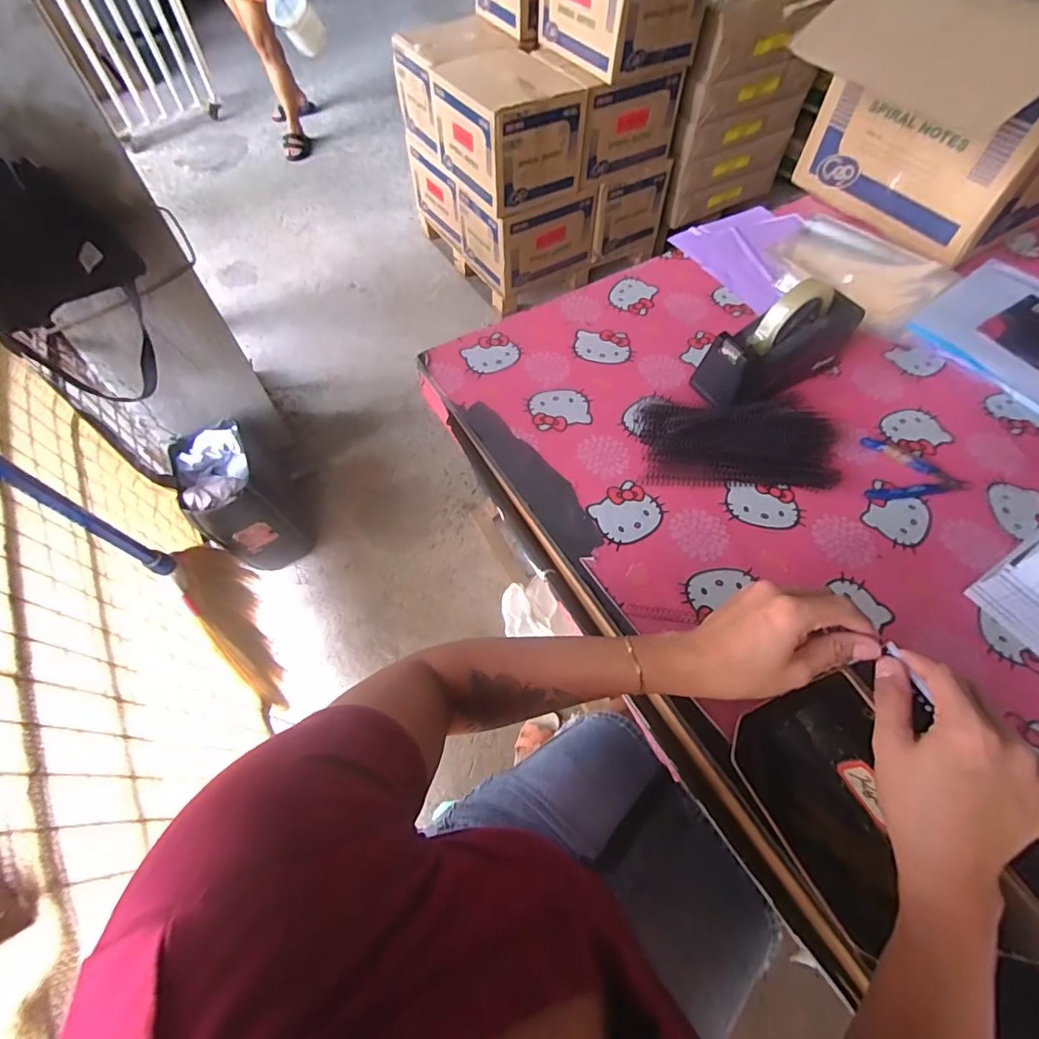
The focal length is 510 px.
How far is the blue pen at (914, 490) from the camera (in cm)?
59.8
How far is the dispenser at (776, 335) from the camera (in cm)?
64.8
